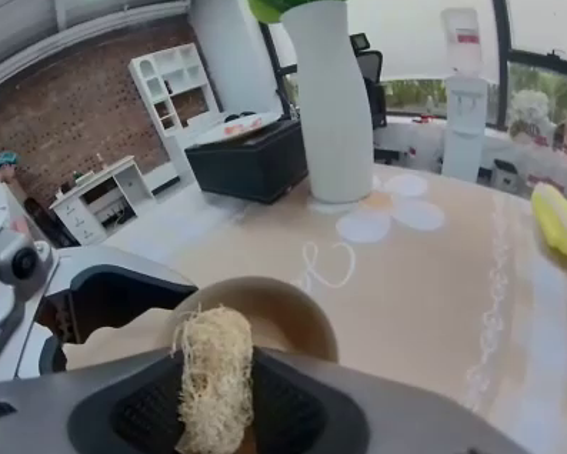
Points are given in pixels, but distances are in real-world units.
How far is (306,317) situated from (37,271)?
0.17 metres

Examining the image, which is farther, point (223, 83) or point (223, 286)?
point (223, 83)

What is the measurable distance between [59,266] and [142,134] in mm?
3447

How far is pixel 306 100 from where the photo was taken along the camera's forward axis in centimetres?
23.7

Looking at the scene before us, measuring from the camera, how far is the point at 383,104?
1.69 m

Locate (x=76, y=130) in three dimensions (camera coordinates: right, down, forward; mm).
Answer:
(-2630, -1383, 1893)

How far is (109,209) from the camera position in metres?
2.42

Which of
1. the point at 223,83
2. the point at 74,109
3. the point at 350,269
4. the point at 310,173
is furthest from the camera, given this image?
the point at 223,83

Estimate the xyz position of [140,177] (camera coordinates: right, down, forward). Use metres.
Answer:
(-1.845, -0.694, 2.402)

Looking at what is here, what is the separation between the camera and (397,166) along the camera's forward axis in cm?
211.0

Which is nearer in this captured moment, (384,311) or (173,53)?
(384,311)

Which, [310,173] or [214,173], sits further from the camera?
[214,173]

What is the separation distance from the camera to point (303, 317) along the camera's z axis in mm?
133

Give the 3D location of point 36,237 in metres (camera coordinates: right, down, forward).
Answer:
(-2.714, 0.072, 1.409)

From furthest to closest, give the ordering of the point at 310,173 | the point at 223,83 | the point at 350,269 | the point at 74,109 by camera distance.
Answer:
the point at 223,83, the point at 74,109, the point at 310,173, the point at 350,269

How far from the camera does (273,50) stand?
252.0cm

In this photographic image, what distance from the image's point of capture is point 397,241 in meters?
0.23

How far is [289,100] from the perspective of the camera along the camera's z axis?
294.8 centimetres

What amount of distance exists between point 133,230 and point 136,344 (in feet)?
0.91

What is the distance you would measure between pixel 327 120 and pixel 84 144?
11.032 ft

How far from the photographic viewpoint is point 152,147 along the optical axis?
109.39 inches

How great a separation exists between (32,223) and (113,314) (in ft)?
9.48

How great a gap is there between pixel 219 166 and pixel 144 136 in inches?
127.72
